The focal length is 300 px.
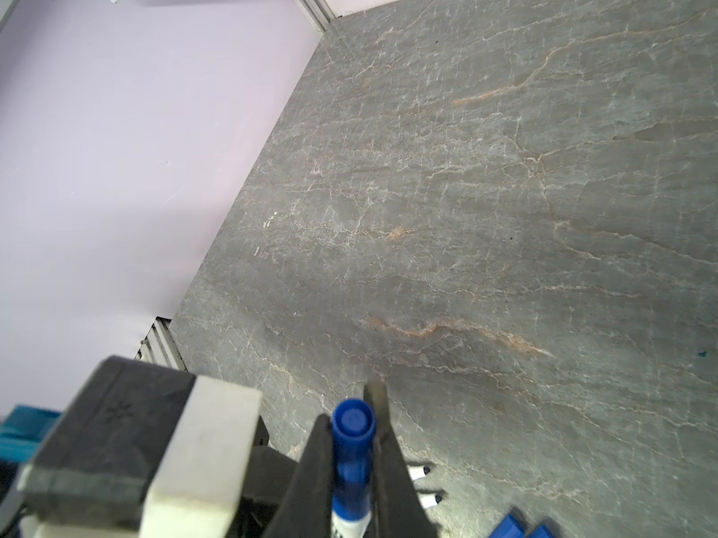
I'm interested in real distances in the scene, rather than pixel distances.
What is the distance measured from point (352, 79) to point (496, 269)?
1.343 ft

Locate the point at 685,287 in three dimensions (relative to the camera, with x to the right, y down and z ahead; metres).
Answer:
(0.215, 0.011, 0.206)

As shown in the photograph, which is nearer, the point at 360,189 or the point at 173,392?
the point at 173,392

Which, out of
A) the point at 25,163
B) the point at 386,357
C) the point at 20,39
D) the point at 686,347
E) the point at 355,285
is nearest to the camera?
the point at 686,347

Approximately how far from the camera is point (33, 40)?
40.4 cm

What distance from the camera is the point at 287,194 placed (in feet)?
1.686

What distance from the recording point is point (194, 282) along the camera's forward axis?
605 mm

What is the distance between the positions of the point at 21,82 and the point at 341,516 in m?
0.659

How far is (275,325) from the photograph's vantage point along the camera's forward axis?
0.425 meters

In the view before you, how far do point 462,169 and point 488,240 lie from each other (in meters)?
0.088

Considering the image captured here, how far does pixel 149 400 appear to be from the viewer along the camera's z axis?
0.078 meters

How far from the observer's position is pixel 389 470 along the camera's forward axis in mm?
70

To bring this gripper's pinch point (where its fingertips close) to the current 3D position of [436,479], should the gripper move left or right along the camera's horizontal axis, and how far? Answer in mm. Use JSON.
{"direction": "right", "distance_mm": 67}

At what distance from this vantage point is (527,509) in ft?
0.713

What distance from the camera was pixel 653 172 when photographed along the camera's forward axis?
235 millimetres

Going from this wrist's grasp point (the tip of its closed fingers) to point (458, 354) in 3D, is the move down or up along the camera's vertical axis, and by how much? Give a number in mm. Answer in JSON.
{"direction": "down", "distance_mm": 23}

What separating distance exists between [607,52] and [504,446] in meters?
0.340

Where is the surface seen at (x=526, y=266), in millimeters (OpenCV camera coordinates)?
(144, -3, 265)

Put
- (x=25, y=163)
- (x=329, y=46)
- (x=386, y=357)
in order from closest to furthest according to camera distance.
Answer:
(x=386, y=357) → (x=25, y=163) → (x=329, y=46)

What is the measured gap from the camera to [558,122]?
0.943 feet

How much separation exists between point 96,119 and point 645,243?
28.13 inches

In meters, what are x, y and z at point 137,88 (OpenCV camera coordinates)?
(-0.375, -0.287, 0.489)

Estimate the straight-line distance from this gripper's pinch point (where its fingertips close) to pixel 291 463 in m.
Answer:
0.067

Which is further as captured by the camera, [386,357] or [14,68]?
[14,68]

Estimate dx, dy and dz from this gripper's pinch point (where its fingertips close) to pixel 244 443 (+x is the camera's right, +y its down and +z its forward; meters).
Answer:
(-0.027, -0.004, -0.014)

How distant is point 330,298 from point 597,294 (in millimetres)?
263

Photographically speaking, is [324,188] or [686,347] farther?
[324,188]
